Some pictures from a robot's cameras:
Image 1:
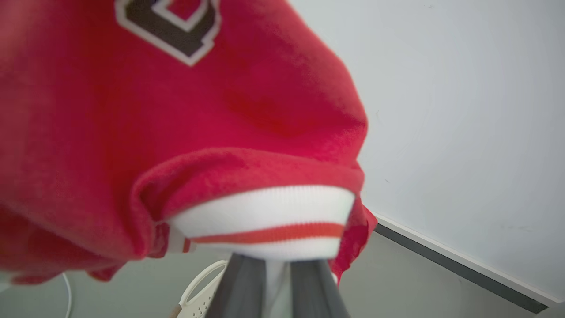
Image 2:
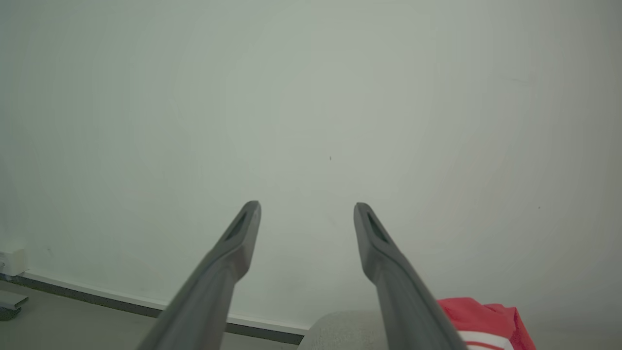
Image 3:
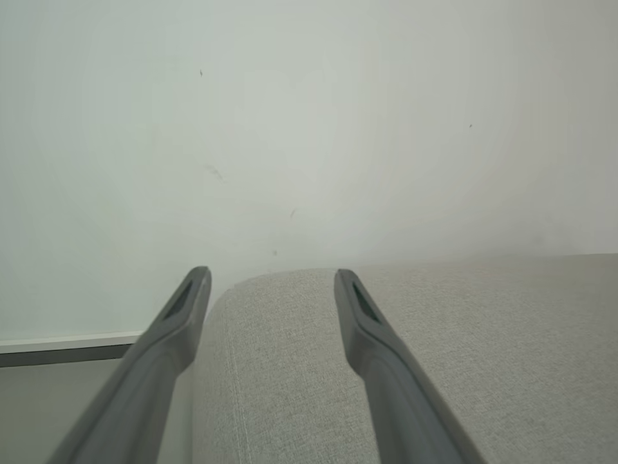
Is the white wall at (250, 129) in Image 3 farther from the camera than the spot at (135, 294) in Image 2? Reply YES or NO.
NO
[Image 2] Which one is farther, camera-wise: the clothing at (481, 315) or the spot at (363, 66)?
the spot at (363, 66)
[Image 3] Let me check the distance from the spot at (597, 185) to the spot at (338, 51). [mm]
801 mm
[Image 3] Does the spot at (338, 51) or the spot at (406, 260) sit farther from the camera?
the spot at (406, 260)
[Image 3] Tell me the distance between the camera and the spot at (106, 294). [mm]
600 mm
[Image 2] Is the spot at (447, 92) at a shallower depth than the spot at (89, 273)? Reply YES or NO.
YES
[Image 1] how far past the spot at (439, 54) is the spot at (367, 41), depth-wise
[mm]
78 mm
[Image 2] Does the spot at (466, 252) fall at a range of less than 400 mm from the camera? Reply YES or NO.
NO
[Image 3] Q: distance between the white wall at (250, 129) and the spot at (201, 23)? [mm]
173 mm
